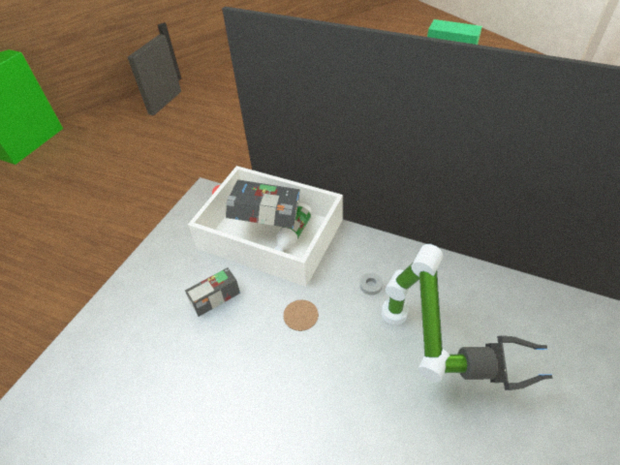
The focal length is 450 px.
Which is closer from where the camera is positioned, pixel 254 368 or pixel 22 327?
pixel 254 368

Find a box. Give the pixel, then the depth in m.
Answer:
(212, 292), 1.285 m

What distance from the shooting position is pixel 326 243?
1448mm

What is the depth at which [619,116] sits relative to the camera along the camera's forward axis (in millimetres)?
1278

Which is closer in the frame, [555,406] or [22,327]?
[555,406]

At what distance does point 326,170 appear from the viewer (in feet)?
6.314

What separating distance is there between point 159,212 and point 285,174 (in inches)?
37.29

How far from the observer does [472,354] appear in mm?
1025

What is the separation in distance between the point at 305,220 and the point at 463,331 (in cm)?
59.5

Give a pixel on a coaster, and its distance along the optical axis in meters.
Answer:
(300, 315), 1.300 meters

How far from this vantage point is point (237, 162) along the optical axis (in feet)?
9.417

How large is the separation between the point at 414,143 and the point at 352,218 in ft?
1.771

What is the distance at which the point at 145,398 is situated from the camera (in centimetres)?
116.2

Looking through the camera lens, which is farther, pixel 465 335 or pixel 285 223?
pixel 285 223

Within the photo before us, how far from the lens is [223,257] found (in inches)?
57.34

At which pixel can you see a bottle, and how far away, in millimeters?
(293, 234), 1434 millimeters

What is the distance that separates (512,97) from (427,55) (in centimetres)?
28.9

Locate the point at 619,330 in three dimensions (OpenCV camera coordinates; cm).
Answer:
(84.8, 26.9, 122.7)

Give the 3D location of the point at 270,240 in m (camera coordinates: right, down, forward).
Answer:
(-0.131, 0.027, 1.496)

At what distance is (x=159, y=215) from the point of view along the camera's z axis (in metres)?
2.583
